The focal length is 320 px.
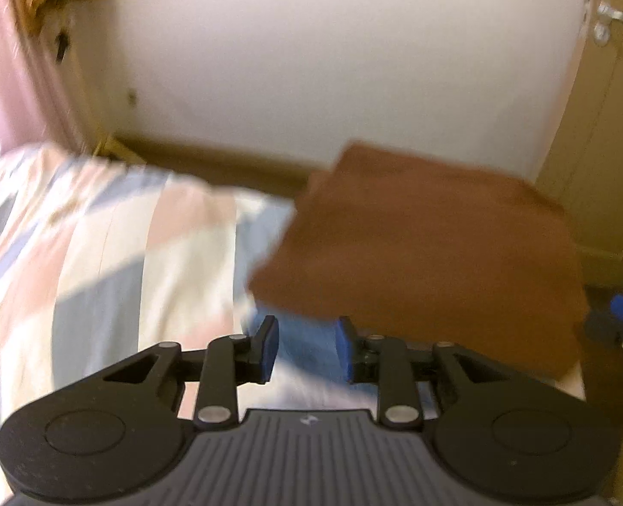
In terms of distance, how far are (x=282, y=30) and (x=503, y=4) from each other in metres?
0.842

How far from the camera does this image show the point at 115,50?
1261mm

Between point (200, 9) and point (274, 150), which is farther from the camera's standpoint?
point (274, 150)

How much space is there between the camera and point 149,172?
473mm

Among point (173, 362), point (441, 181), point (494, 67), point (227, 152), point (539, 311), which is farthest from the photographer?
point (227, 152)

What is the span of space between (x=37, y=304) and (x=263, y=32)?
1240 millimetres

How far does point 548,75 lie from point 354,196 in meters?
1.152

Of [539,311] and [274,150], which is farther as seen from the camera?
[274,150]

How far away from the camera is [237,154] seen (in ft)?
5.251

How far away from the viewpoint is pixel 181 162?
1.668 m

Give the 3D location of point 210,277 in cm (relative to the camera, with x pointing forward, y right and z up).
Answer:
(37.8, -12.3, -3.0)

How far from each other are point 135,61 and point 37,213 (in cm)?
137.3

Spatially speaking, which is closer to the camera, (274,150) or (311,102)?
(311,102)

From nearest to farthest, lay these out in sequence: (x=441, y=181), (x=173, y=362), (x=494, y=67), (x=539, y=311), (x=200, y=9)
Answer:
(x=173, y=362)
(x=539, y=311)
(x=441, y=181)
(x=494, y=67)
(x=200, y=9)

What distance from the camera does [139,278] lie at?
348mm

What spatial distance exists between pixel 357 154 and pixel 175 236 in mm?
252

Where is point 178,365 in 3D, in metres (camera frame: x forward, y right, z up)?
(0.089, -0.041, -0.035)

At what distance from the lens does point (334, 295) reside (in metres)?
0.191

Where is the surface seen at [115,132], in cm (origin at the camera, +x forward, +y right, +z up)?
(176.5, -132.7, 80.7)

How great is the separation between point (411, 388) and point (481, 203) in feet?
0.657

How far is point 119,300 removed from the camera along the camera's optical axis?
1.069 feet

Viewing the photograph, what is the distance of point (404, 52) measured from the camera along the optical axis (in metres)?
0.963

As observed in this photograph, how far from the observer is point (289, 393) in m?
0.279
